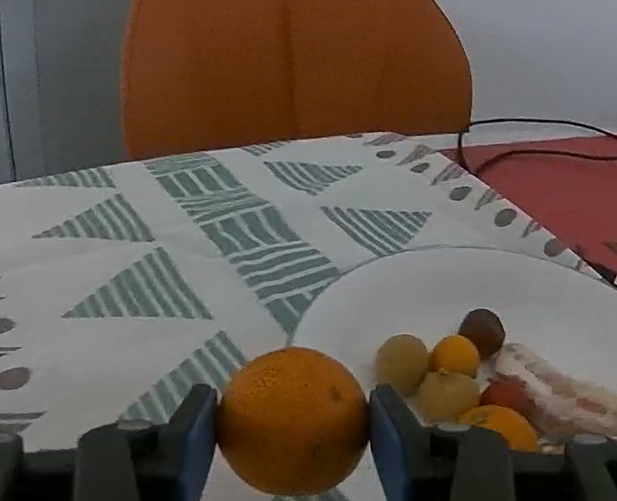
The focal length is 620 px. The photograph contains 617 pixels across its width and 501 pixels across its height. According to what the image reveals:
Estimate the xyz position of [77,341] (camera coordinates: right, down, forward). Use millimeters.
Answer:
(-115, 46, 294)

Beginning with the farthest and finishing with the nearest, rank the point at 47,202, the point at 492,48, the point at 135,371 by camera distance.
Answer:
the point at 492,48 > the point at 47,202 > the point at 135,371

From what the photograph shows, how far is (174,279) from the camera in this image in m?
0.348

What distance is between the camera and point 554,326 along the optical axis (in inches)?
12.32

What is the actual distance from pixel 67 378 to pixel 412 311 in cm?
17.2

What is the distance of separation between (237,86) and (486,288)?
18.98 inches

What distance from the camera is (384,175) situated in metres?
0.487

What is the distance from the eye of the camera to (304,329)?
26.8 cm

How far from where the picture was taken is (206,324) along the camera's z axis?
316 mm

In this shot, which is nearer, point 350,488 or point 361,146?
point 350,488

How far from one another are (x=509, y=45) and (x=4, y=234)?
95.2cm

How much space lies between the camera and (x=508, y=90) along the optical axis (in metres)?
1.079

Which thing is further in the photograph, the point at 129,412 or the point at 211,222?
the point at 211,222

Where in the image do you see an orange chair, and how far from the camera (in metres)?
(295, 46), 0.773 metres

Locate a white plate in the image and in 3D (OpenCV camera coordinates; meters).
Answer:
[470,292], at (0.086, 0.022, 0.323)

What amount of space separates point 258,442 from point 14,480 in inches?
2.42

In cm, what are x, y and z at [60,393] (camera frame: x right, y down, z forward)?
(-11.3, 6.6, 26.4)

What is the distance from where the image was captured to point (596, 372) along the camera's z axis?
0.292 meters

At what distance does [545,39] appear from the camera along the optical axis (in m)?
0.969
